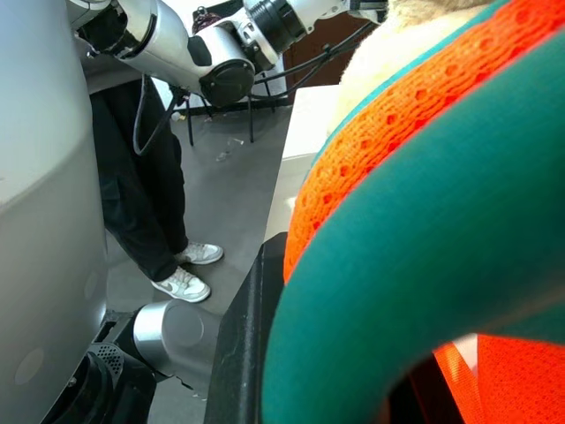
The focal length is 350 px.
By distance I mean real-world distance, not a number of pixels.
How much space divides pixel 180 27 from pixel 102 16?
0.074 metres

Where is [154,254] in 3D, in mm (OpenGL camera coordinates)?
(-367, -129, -1030)

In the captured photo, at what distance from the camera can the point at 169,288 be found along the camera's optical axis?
43.68 inches

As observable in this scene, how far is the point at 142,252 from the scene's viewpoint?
1008mm

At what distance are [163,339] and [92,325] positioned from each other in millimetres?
147

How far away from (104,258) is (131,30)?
0.199m

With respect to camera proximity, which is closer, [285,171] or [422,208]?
[422,208]

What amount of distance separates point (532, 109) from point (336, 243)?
30 mm

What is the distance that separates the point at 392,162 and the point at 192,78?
13.48 inches

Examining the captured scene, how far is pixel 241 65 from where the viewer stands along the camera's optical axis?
14.05 inches

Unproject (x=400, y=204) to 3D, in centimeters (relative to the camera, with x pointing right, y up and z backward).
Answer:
(1.7, 0.1, -4.7)

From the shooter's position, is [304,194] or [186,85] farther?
[186,85]

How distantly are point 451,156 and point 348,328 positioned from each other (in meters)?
0.028

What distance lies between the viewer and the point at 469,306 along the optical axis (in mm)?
53

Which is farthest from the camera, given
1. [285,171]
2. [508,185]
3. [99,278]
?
[285,171]

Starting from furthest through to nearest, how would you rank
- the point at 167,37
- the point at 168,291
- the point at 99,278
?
the point at 168,291 → the point at 167,37 → the point at 99,278

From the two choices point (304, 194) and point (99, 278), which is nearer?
point (304, 194)

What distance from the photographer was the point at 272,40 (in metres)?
0.359

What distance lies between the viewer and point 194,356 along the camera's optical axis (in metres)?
0.398

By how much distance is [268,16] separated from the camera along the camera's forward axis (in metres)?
0.347

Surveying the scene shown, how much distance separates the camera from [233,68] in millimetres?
355

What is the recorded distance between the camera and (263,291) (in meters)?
0.067

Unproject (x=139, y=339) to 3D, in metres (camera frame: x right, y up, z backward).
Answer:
(-0.144, -0.133, -0.359)
